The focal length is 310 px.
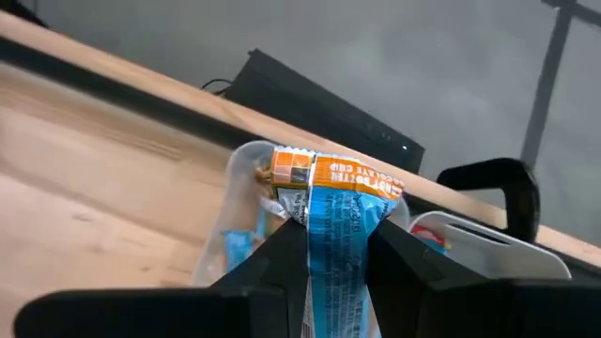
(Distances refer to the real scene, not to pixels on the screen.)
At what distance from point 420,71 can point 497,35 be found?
0.37m

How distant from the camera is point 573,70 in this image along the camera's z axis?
3.773ft

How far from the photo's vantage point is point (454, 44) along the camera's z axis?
3.538ft

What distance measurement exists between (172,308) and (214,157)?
0.27 metres

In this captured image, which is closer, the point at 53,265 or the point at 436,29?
the point at 53,265

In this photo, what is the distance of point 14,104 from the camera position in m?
0.28

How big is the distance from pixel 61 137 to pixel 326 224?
0.31 m

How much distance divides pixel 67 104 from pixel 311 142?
23.6cm

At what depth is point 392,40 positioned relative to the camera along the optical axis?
40.59 inches

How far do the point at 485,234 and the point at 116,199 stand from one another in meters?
0.33

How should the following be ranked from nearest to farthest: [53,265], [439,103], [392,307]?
[392,307] < [53,265] < [439,103]

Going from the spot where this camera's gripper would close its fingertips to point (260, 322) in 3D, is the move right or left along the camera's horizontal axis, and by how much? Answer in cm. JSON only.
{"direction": "left", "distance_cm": 1.6}

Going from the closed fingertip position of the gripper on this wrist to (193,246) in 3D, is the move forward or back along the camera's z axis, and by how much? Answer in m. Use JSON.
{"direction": "forward", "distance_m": 0.172}

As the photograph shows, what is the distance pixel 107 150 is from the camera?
0.28 metres

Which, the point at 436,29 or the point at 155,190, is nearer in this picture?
the point at 155,190

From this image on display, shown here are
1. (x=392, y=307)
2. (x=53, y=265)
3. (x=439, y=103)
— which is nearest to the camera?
(x=392, y=307)

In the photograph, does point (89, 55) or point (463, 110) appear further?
point (463, 110)

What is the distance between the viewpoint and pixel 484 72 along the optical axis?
42.72 inches

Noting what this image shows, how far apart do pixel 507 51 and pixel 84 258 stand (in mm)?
1377

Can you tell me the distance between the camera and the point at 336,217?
0.08m

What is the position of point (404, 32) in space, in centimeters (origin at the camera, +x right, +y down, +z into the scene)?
(34.2, -47.9, 104.6)

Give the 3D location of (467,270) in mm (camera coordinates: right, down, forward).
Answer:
(34, 21, 63)

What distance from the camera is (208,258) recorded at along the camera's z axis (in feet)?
0.92

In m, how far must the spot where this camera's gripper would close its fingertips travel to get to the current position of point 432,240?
0.21

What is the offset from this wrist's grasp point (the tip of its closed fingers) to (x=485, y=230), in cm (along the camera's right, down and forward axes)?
(13.5, 3.0, 13.4)

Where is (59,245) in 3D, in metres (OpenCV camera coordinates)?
(-0.221, 0.068, 0.268)

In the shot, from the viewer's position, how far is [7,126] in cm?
27.6
